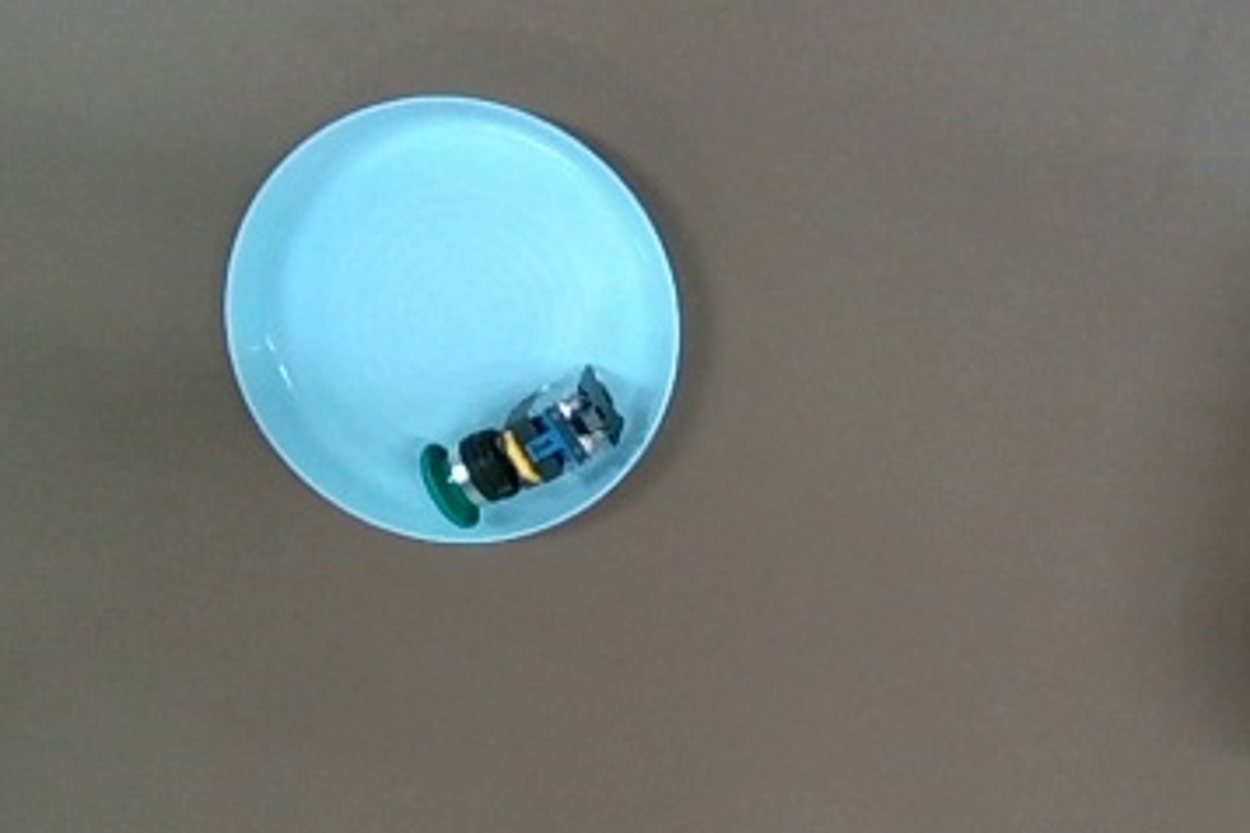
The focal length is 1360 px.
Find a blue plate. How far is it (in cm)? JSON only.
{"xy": [442, 250], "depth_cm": 56.0}
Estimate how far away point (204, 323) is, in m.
0.568
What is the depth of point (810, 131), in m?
0.545
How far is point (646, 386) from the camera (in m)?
0.562
